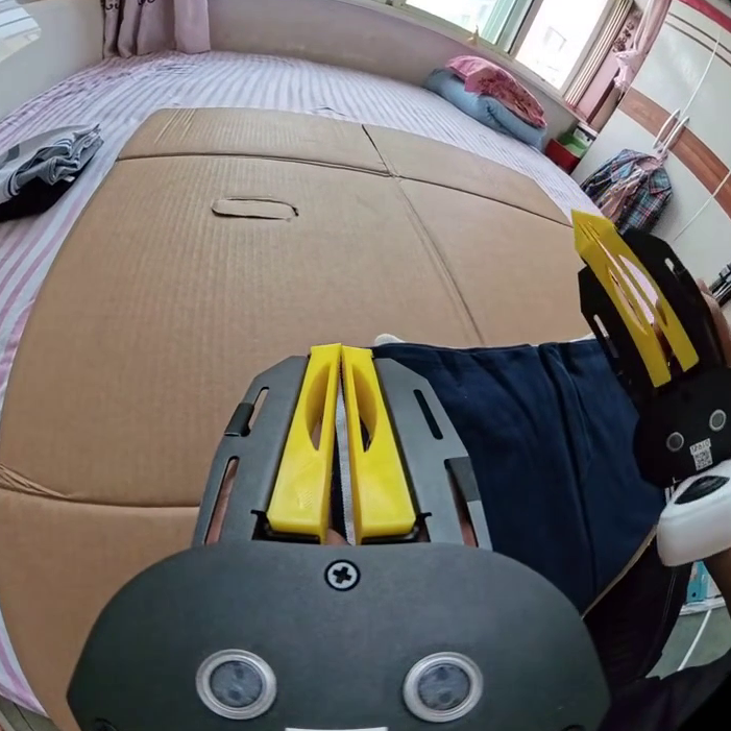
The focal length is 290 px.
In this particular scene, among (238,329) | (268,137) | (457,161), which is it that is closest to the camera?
(238,329)

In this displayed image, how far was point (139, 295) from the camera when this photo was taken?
0.379 metres

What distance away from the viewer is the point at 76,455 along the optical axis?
0.828 feet

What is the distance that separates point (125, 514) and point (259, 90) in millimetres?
1773

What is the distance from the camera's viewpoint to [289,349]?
16.98 inches

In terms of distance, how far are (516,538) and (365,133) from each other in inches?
51.48

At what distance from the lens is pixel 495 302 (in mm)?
660

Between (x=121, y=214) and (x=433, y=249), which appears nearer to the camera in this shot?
(x=121, y=214)

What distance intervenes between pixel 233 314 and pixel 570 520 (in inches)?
27.48

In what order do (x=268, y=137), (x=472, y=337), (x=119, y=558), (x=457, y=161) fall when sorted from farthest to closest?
(x=457, y=161) > (x=268, y=137) > (x=472, y=337) > (x=119, y=558)

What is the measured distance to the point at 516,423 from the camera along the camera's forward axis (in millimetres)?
473

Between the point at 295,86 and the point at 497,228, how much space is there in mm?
1432

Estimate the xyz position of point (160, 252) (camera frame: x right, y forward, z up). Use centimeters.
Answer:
(-37.1, 42.7, 20.4)

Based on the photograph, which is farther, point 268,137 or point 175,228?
point 268,137

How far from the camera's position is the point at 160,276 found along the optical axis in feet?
1.336

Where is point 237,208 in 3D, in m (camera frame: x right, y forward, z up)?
(-0.271, 0.538, 0.339)

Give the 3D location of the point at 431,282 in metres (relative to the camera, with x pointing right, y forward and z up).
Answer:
(0.144, 0.613, 0.177)

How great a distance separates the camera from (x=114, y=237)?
15.95 inches

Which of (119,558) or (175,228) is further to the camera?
(175,228)

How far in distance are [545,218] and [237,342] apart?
1.436 meters

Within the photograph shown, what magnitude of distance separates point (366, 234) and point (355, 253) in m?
0.084

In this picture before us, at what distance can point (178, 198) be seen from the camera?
1.646 ft

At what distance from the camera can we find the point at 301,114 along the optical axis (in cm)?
89.2
